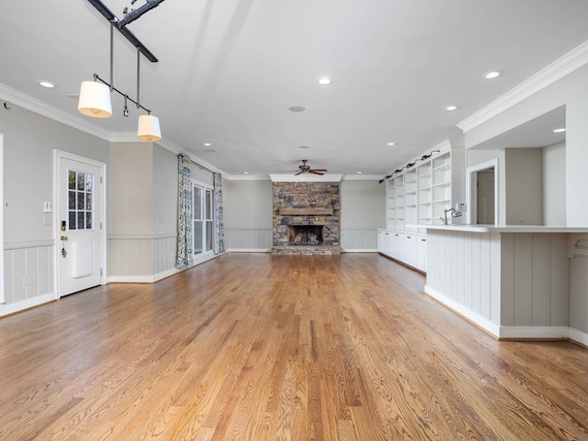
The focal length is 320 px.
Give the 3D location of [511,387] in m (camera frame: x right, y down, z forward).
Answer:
(1.38, 1.06, 2.00)

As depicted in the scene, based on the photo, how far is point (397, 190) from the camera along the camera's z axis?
884 centimetres

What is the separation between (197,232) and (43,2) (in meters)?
6.18

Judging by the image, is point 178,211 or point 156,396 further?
point 178,211

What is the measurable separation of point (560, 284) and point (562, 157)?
2.32 m

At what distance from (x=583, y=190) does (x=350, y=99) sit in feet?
7.95

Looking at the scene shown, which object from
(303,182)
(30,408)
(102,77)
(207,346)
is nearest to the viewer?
(30,408)

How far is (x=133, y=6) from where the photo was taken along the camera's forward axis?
7.05 feet

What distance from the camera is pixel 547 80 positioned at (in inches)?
120

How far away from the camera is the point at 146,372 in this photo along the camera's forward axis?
2256 millimetres

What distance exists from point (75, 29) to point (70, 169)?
2744 mm

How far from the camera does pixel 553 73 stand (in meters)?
2.94

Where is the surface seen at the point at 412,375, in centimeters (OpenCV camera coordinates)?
(82, 106, 217)

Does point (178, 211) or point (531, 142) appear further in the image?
point (178, 211)

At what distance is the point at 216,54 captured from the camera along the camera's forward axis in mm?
2753

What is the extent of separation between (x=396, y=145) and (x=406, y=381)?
191 inches

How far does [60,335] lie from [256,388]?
2163mm

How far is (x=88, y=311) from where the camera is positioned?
12.4 feet

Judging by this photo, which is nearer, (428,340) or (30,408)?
(30,408)

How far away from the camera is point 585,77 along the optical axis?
2.66 m

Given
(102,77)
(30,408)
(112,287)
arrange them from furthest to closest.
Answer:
(112,287), (102,77), (30,408)

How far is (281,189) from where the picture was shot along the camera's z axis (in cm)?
999

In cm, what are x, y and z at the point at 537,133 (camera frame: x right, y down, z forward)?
(299, -106, 384)
